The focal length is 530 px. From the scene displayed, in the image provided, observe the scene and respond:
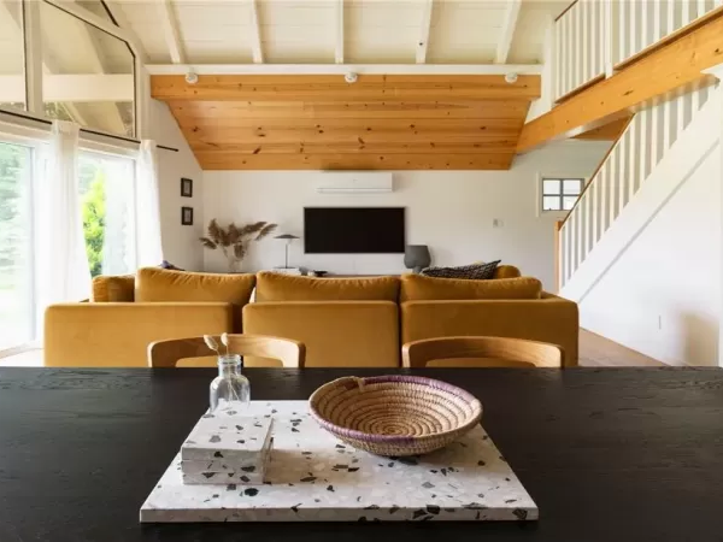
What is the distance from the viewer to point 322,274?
7.58 meters

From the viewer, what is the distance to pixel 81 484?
31.2 inches

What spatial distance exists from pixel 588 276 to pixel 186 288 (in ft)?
13.4

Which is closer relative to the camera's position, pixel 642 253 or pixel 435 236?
pixel 642 253

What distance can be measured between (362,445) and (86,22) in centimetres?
603

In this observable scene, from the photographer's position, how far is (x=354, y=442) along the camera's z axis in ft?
2.82

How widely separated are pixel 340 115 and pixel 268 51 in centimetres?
117

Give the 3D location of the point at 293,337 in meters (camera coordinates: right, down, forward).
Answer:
(-0.38, 0.37, 2.90)

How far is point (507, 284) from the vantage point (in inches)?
125

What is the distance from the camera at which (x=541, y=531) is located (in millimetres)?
703

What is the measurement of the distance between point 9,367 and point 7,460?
29.3 inches

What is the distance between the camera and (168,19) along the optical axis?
5.69m

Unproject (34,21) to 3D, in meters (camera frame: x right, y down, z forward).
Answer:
(-2.92, -2.23, 4.54)

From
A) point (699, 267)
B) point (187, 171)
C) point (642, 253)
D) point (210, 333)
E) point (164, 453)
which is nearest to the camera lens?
point (164, 453)

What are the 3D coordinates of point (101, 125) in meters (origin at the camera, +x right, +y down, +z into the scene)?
(-2.77, -1.55, 5.48)

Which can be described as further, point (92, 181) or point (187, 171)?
point (187, 171)

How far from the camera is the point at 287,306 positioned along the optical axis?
2901 millimetres

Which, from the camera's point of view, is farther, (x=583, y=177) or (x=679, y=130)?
(x=583, y=177)

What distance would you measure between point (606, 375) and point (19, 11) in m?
5.37

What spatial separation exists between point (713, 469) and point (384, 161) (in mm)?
6999

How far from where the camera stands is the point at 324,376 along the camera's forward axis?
143cm

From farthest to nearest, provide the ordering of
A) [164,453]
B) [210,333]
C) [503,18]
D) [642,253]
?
[503,18]
[642,253]
[210,333]
[164,453]

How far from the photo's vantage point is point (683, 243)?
4.09 metres
